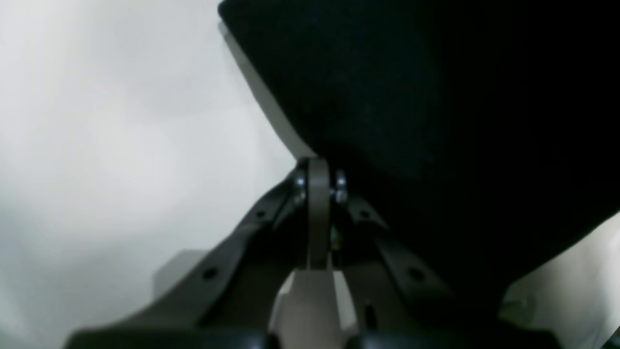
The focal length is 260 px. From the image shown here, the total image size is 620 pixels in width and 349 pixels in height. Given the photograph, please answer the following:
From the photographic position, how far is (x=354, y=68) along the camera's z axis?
0.413 feet

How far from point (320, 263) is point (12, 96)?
5.00 inches

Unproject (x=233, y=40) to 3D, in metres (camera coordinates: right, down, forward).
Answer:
(-0.034, -0.057, 0.109)

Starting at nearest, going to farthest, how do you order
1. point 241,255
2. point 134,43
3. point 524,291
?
point 241,255 → point 134,43 → point 524,291

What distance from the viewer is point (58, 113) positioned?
0.095 metres

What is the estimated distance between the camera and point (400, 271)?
0.064 metres

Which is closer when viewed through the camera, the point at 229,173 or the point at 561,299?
the point at 229,173

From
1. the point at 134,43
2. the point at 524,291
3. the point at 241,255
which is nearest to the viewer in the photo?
the point at 241,255

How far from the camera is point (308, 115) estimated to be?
128 millimetres

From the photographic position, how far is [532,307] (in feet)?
0.521

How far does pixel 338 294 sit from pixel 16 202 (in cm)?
13.6

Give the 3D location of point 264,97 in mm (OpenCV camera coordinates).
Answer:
(-22, -35, 114)

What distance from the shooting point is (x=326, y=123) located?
12.9cm

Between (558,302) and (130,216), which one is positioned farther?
(558,302)

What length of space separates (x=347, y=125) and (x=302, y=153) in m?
0.028

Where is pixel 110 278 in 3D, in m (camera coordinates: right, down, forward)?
(-0.085, 0.042, 0.108)

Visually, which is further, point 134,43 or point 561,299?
point 561,299

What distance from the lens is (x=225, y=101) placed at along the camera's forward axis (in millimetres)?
111

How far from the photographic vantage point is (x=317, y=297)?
0.129 m

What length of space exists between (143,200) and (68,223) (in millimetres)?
29

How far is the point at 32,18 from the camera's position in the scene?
3.58 inches

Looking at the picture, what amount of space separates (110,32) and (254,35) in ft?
0.179

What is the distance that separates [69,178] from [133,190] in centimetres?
2.2
